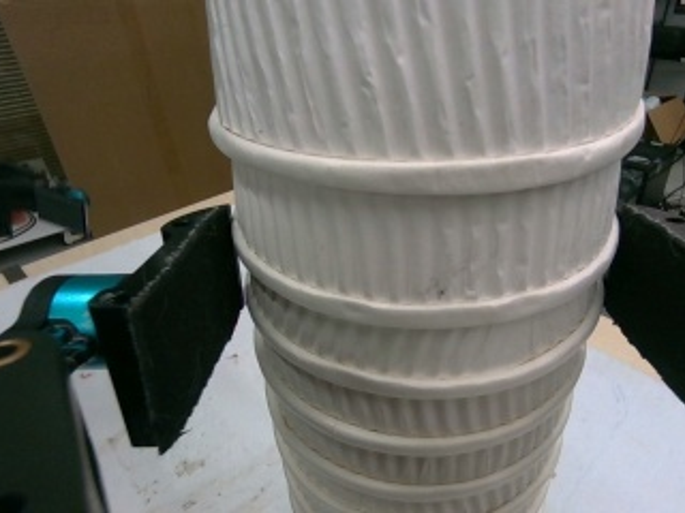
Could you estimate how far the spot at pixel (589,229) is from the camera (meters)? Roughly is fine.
Roughly 0.07 m.
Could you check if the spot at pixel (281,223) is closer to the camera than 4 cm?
No.
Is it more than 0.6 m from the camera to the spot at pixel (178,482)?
No.
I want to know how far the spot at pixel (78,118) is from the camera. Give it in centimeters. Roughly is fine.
Roughly 178 cm.
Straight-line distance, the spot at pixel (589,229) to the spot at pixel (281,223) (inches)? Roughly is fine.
Roughly 2 in.
